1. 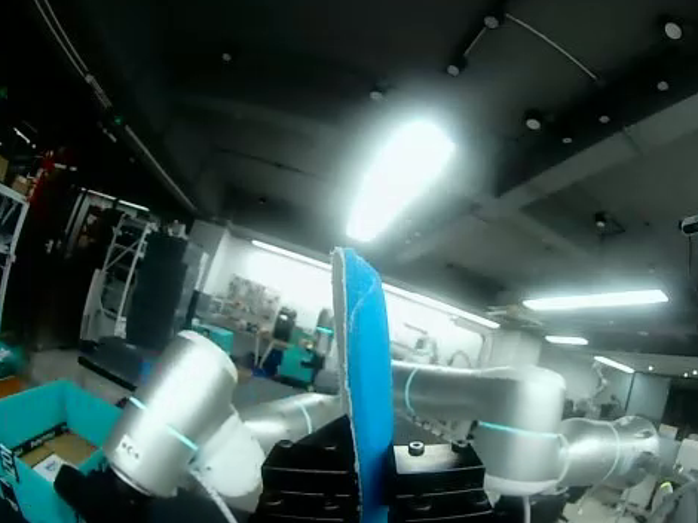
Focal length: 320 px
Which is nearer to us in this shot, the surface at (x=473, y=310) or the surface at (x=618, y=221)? The surface at (x=618, y=221)
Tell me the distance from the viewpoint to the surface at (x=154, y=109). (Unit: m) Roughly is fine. 3.0 m
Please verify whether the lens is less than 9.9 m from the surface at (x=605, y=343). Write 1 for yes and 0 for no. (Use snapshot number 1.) 1
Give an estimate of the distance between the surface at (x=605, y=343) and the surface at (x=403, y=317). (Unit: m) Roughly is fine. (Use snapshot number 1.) 4.5 m
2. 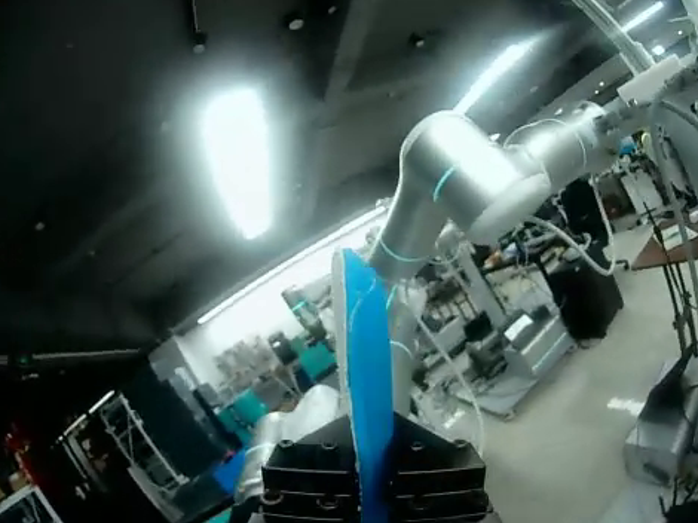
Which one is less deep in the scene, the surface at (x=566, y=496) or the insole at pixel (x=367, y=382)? The insole at pixel (x=367, y=382)
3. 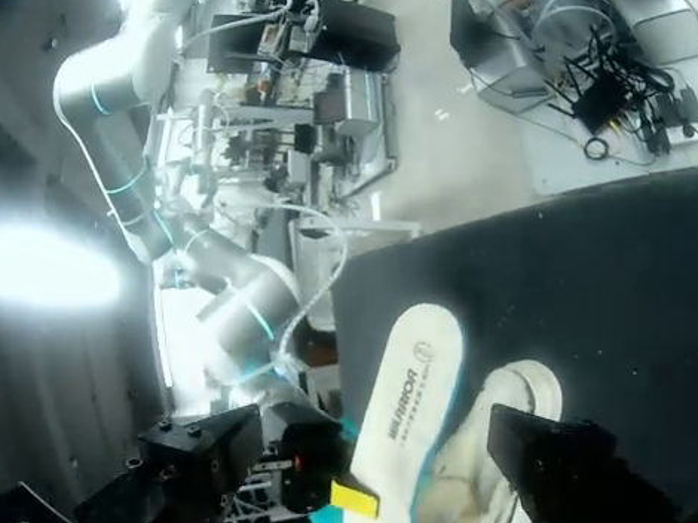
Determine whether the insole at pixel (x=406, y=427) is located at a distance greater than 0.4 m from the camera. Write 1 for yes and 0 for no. 0
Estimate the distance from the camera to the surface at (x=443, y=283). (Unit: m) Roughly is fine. 0.4 m
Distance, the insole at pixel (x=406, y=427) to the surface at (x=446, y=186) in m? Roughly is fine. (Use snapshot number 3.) 1.4 m
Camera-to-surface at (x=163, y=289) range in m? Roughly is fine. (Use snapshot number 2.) 4.8 m
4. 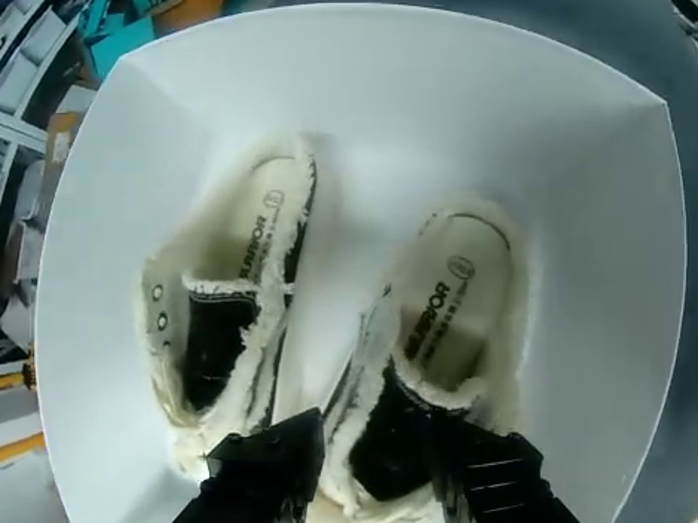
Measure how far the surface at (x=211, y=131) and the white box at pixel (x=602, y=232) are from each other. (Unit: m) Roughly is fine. 0.3 m
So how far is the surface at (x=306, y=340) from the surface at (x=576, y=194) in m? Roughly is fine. 0.2 m
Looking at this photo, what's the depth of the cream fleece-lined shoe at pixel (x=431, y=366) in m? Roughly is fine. 0.2 m
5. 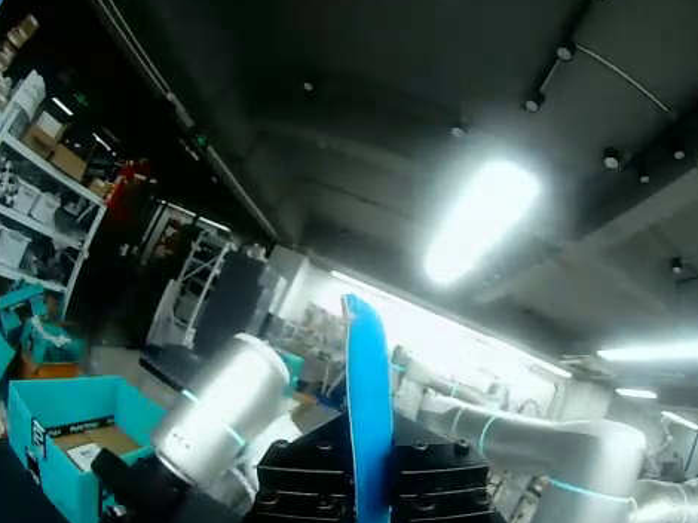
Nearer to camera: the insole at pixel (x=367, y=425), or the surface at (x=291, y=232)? The insole at pixel (x=367, y=425)
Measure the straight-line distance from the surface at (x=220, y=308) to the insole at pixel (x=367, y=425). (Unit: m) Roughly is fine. 1.9 m
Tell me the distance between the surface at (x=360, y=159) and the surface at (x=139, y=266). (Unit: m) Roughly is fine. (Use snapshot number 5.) 3.1 m
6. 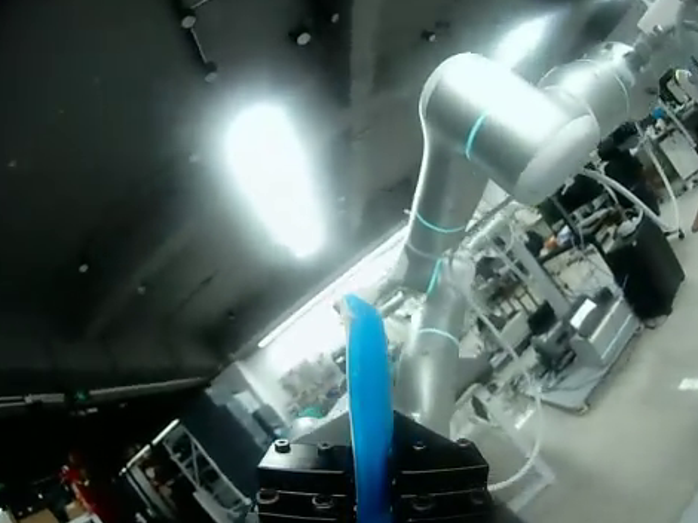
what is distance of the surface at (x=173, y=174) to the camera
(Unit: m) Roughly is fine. 2.4 m
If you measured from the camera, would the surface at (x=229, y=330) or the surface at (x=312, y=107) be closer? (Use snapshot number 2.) The surface at (x=312, y=107)
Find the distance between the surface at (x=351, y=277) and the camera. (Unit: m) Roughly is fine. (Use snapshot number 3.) 0.7 m
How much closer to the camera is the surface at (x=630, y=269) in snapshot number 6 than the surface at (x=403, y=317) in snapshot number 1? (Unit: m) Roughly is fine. 4.6 m
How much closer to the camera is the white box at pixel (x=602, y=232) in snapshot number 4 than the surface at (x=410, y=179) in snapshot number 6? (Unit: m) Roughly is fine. 5.4 m
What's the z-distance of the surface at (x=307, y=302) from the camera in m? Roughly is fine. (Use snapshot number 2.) 1.5 m
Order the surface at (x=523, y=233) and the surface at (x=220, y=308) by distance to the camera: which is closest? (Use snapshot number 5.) The surface at (x=220, y=308)
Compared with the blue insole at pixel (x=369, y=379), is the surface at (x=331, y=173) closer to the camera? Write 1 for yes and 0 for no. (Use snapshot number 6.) 0
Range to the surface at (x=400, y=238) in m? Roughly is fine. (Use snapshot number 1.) 5.2 m
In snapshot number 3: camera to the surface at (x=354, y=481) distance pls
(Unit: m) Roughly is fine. 0.2 m
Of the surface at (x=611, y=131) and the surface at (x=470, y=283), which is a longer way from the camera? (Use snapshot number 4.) The surface at (x=470, y=283)
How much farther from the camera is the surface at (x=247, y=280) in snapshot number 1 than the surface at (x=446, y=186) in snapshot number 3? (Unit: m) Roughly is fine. 4.9 m
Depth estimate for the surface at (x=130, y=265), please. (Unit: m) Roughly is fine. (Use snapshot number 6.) 2.7 m
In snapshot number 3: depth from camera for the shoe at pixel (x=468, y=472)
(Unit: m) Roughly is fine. 0.3 m
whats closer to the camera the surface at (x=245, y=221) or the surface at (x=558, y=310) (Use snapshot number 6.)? The surface at (x=558, y=310)
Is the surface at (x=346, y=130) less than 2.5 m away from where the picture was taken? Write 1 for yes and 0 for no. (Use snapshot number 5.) 0
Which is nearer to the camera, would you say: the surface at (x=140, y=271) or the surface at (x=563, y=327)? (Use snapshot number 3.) The surface at (x=563, y=327)
